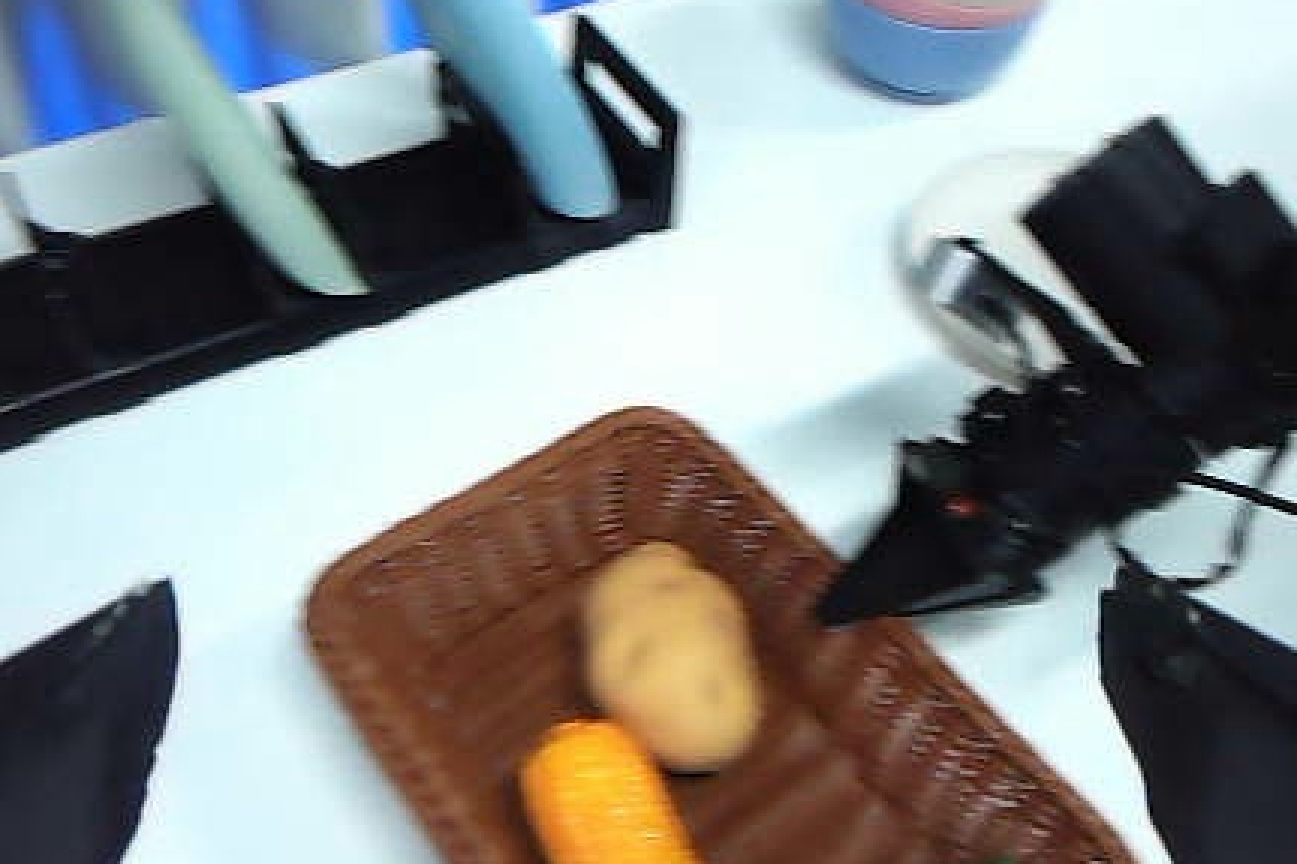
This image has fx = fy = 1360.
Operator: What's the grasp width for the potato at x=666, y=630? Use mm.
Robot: approximately 66 millimetres
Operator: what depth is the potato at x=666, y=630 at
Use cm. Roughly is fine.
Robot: approximately 53 centimetres
